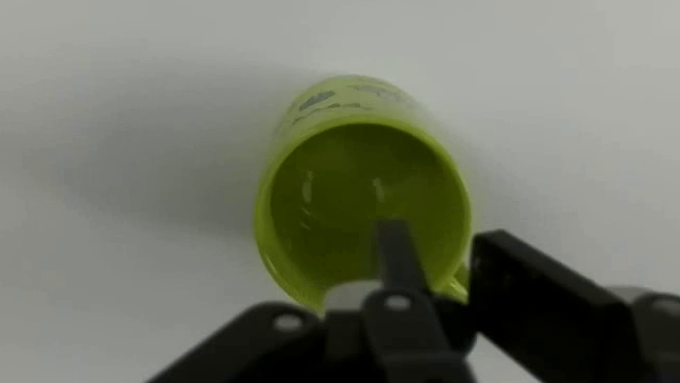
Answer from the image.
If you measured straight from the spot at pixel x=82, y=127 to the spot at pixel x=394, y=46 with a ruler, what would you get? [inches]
6.3 in.
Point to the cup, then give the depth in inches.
x=362, y=102, 11.6 in
